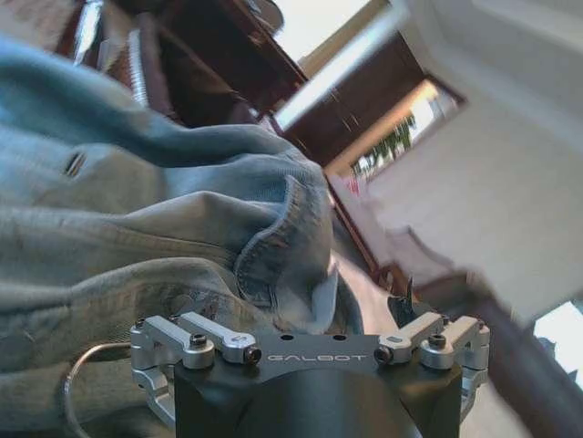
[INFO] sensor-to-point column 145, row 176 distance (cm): 31
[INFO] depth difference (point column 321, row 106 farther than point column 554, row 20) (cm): 184
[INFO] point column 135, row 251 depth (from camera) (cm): 23
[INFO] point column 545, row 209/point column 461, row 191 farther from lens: point column 461, row 191
